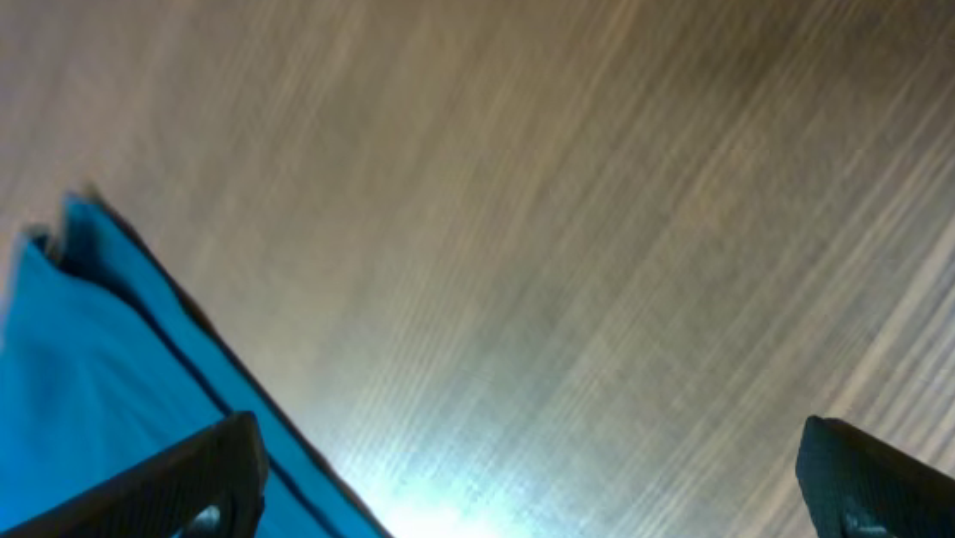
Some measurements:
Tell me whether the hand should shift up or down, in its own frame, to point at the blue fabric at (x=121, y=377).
down

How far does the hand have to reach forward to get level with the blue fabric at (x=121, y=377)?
approx. 0.144 meters

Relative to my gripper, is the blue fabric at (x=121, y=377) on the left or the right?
left

